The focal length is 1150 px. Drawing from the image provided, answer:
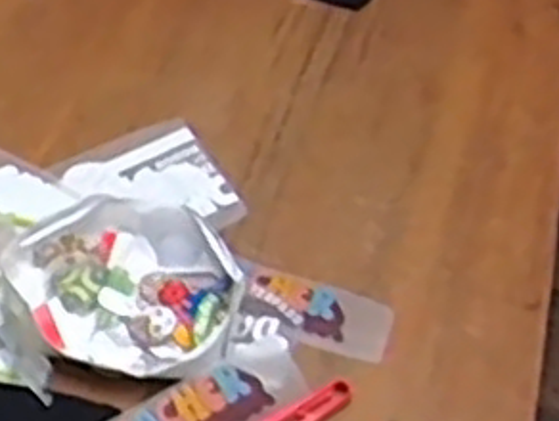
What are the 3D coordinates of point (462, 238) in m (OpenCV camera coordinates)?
(0.165, 0.025, 1.065)

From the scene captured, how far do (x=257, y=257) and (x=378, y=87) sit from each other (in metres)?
0.242

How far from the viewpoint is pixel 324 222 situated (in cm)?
106.1

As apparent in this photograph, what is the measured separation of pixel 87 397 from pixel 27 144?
0.979 ft

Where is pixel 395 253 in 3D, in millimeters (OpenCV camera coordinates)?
(103, 38, 1047)

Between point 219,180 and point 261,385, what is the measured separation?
217 millimetres

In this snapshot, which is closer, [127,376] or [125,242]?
[127,376]

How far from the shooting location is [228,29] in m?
1.202

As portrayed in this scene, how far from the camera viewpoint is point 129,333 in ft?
3.139

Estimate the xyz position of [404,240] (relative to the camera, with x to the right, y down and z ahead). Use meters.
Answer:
(0.113, 0.027, 1.058)

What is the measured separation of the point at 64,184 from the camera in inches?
42.10

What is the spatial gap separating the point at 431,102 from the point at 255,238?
0.245 m

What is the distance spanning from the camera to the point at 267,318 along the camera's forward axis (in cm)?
99.0

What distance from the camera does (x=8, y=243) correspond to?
101.6 centimetres

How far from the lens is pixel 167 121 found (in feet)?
3.608

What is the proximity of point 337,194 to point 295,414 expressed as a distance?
0.231 metres

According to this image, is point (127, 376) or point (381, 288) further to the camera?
point (381, 288)

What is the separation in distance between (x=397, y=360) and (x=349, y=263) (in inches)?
4.14

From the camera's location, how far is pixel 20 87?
114.9 cm

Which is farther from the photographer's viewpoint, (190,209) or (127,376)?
(190,209)

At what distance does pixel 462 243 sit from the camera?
3.474 feet
